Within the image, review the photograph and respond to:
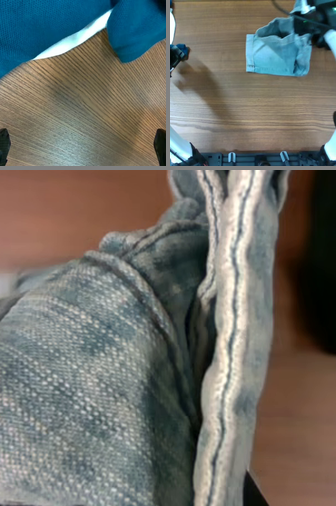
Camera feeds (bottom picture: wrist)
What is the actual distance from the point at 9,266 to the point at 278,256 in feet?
0.918

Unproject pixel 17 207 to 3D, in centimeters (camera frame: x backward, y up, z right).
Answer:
(-38.6, 13.9, -15.9)

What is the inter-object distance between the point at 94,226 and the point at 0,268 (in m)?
0.106

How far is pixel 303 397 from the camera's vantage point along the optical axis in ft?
1.163

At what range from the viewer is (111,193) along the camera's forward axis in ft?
1.252

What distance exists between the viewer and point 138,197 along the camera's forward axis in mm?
380

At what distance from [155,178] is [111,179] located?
0.046m

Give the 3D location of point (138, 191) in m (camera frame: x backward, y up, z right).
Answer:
(-0.380, 0.155, -0.031)

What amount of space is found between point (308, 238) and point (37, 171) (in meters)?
0.295

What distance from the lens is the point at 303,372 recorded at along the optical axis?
0.356m

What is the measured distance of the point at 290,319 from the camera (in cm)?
36.1

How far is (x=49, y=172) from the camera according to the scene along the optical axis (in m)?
0.387

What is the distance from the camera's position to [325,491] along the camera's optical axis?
34.6cm

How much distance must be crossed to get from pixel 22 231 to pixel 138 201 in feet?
0.412

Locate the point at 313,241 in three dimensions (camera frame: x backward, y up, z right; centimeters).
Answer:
(-34.4, 9.4, 14.3)

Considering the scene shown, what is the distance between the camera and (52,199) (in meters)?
0.385

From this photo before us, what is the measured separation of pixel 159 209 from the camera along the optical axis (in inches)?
14.94

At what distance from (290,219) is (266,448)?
236 mm
